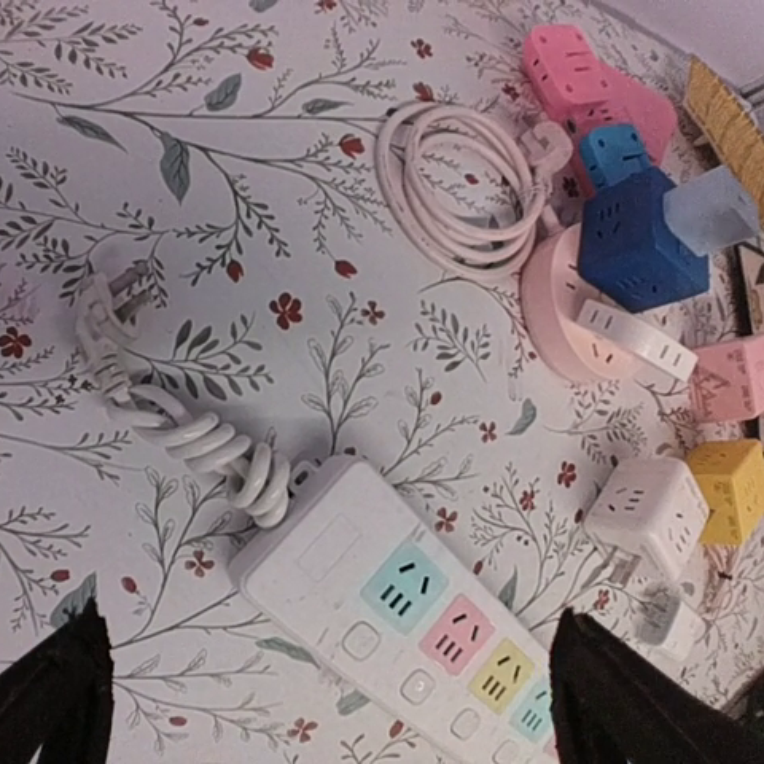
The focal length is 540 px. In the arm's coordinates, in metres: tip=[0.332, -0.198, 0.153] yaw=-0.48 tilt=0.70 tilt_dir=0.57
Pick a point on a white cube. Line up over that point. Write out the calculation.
White cube: at (650, 513)
Spot straight below the gripper: (205, 537)
Offset right in the picture ≈ 0.234 m
Offset up in the picture ≈ -0.002 m
Picture right, in the arm's axes = (cos(yaw), sin(yaw)) = (cos(-0.48), sin(-0.48)) = (0.887, -0.462)
Picture up, in the arm's axes = (-sin(yaw), cos(yaw)) = (0.462, 0.887)
Move = offset right * picture right + offset up * picture up = 0.234 * (0.887, -0.462) + (-0.002) * (0.462, 0.887) = (0.207, -0.110) m
New position = tip + move = (0.332, -0.198) + (0.207, -0.110) = (0.539, -0.308) m
Distance to move = sqrt(0.207^2 + (-0.110)^2) = 0.234 m
Already lined up (within 0.02 m)? 0.234 >= 0.02, so no
